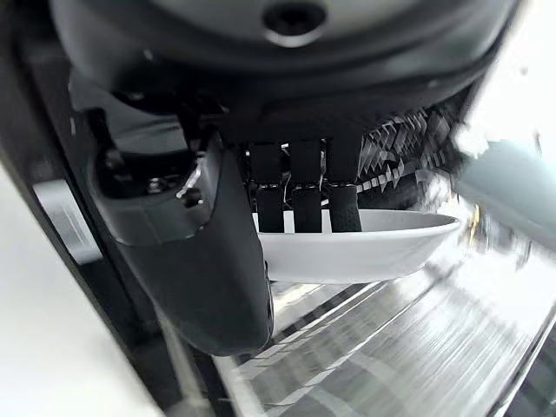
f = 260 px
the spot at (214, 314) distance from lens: 76 millimeters
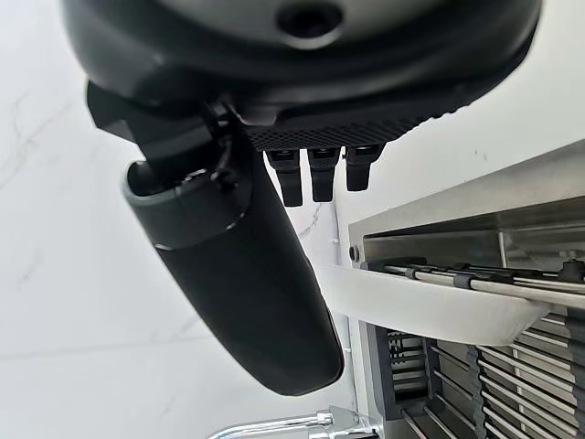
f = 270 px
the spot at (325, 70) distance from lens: 45 millimeters
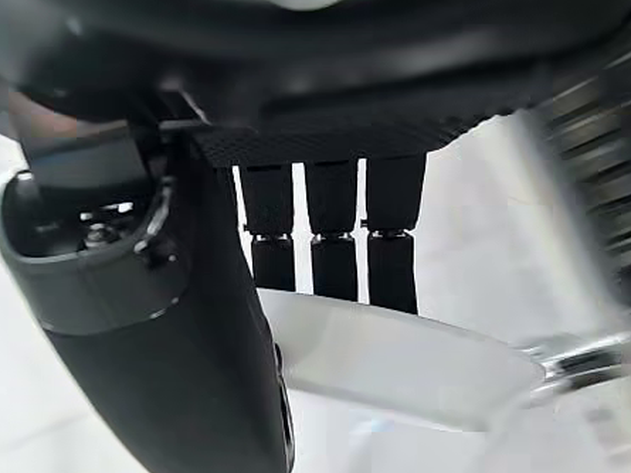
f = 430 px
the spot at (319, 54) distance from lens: 48 millimeters
